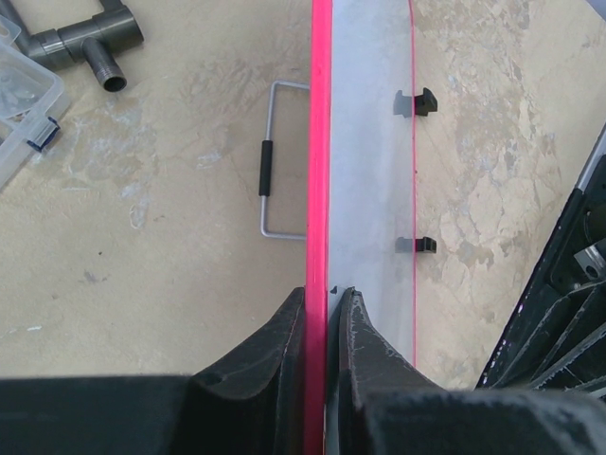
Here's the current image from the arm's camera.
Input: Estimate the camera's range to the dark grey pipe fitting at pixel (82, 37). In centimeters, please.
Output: About 35.1 centimeters.
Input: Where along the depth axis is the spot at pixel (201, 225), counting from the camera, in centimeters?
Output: About 37.3 centimeters.
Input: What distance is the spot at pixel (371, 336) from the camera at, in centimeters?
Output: About 9.8 centimeters.
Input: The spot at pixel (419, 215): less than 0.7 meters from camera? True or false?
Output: True.
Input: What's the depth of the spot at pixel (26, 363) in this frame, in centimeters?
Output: About 33.5 centimeters.
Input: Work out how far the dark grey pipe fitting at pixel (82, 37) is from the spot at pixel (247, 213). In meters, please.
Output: About 0.193 meters.
